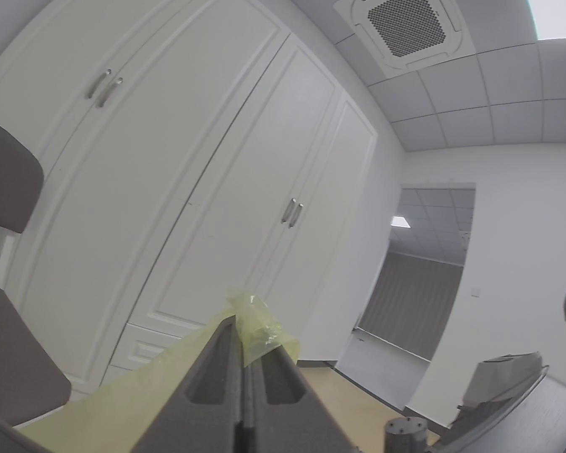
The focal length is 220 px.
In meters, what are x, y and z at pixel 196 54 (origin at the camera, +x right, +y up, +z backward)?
(-0.270, 0.580, -0.559)

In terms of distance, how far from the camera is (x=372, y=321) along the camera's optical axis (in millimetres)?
6687

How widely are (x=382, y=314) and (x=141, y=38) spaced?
7849 mm

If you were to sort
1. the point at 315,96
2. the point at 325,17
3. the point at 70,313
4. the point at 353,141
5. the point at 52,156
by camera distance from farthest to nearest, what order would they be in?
the point at 325,17
the point at 353,141
the point at 315,96
the point at 70,313
the point at 52,156

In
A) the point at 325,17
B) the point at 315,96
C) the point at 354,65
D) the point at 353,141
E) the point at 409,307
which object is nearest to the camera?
the point at 315,96

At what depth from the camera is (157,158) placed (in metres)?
0.549

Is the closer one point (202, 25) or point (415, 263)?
point (202, 25)

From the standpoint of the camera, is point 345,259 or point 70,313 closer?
point 70,313

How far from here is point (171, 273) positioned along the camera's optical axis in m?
0.627

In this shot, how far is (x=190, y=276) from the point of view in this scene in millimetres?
669

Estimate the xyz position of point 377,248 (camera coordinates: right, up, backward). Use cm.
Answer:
(111.2, -26.9, -251.4)

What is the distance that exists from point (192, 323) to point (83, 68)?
906 millimetres

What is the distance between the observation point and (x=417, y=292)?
6.052 metres

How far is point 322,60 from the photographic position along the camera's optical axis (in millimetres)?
1636

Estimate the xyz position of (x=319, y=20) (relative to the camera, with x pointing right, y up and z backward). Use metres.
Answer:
(0.432, 1.867, -1.517)

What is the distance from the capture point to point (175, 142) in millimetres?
576

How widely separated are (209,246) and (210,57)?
2.163 feet

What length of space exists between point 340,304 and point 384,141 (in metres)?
1.885

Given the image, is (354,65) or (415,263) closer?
(354,65)

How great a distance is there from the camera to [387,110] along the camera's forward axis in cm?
229.5

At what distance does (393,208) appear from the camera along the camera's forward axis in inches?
104.45

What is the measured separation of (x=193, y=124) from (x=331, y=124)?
2.195ft

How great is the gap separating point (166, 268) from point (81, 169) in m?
0.392
